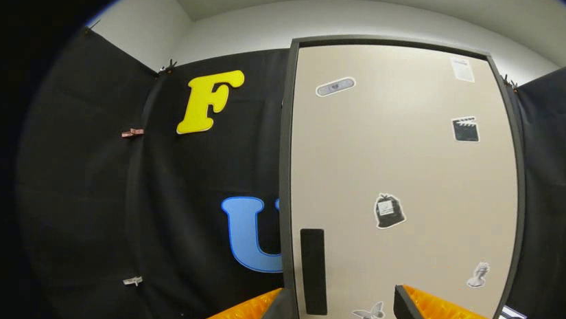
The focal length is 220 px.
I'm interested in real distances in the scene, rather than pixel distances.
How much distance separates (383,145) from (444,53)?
23.6cm

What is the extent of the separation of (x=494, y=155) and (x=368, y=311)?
12.92 inches

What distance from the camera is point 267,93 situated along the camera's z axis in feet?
2.788

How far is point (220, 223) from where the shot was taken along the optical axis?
75.7 centimetres

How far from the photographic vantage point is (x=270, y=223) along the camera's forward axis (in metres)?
0.726

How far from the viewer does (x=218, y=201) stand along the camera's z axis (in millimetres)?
778

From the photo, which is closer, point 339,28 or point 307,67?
point 307,67

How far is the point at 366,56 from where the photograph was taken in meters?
0.314

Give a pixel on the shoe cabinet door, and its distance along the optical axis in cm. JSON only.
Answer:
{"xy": [405, 212], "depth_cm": 24.8}

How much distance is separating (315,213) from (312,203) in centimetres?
1.5

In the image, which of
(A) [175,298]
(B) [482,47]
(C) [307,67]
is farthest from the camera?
(B) [482,47]

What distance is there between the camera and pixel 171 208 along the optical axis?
788 mm

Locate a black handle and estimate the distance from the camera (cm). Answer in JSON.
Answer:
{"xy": [313, 270], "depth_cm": 27.5}

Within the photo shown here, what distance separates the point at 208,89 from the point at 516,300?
5.957ft

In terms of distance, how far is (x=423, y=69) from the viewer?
0.914ft

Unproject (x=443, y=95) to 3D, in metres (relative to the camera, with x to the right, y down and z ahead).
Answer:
(0.224, -0.123, 0.260)

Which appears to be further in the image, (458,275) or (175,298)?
(175,298)

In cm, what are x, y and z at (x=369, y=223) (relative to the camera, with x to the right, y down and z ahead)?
(10.9, 9.3, 26.1)

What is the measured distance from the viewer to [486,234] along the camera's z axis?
19.7cm
